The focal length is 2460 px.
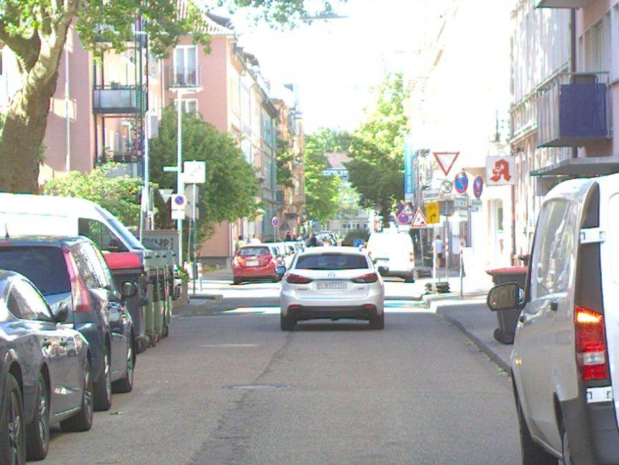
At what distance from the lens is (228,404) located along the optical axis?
22.8m

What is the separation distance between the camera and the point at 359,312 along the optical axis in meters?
42.1

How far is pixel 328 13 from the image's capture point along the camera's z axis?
216 feet

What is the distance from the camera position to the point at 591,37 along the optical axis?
53645 mm

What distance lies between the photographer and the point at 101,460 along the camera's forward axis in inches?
686

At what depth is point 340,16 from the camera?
64.8 m

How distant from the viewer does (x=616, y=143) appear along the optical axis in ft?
156

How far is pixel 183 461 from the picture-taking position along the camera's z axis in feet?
56.8

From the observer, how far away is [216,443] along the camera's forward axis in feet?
61.2
